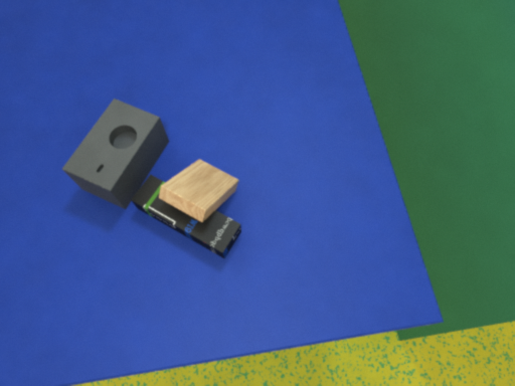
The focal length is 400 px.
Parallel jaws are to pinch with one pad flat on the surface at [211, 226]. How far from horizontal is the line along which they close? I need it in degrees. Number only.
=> 90
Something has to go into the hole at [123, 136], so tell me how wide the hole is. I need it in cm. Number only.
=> 2.9
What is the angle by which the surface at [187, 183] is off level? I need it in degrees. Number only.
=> 34
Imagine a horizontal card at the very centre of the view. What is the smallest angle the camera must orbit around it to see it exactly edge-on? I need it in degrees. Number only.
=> 67
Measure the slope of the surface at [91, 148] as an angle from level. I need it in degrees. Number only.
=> 0
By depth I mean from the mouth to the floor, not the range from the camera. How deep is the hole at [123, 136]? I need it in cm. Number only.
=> 1.3
